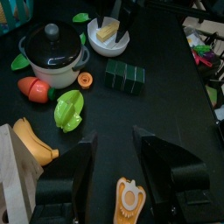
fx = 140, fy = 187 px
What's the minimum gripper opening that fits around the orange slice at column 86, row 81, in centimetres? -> 3.6 centimetres.
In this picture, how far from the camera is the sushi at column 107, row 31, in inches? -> 15.6 inches.
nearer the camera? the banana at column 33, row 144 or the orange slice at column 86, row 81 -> The banana.
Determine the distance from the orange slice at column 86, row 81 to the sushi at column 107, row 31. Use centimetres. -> 13.9 centimetres.
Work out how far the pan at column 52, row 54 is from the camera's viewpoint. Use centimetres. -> 27.5 centimetres.
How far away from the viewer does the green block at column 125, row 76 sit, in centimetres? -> 32.2 centimetres.
